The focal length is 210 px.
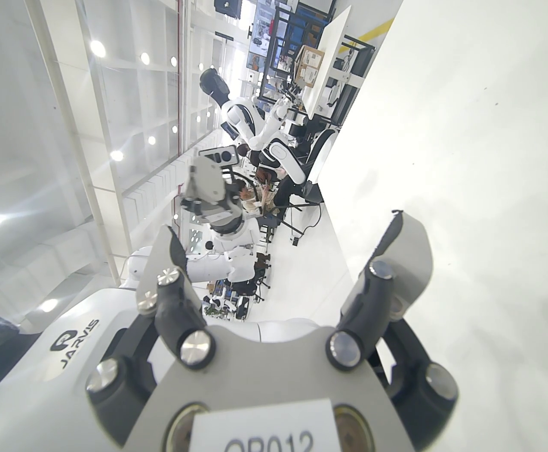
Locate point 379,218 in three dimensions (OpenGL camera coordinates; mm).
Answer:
(169, 13, -301)

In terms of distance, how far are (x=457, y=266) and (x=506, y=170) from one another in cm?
9.2

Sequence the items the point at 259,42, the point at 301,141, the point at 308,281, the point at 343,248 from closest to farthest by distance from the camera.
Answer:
the point at 343,248 → the point at 308,281 → the point at 301,141 → the point at 259,42

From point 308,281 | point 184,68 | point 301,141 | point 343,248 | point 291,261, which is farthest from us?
point 184,68

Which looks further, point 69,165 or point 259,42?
point 259,42

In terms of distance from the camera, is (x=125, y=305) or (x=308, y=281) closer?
(x=125, y=305)

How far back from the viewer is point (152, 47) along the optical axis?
3906 mm

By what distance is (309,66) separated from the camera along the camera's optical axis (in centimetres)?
136.3

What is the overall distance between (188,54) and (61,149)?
3580 mm

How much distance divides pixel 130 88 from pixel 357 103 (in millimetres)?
5167

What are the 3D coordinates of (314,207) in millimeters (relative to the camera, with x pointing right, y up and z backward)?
(580, 258, -2665)

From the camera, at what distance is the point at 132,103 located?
392.9cm

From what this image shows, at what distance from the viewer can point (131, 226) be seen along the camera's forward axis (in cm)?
464.2

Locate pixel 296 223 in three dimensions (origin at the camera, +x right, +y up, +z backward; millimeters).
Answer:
(421, 51, -3398)

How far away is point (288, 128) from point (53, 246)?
4.551 metres

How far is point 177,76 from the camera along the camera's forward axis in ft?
15.488

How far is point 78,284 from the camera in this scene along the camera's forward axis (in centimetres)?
416.0

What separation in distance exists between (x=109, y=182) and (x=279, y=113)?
405.9cm

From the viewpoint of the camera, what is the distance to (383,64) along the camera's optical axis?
0.387m

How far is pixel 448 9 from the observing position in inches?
9.81

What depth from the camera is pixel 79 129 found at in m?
3.121

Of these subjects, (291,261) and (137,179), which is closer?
(291,261)

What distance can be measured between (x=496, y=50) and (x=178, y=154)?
21.666ft
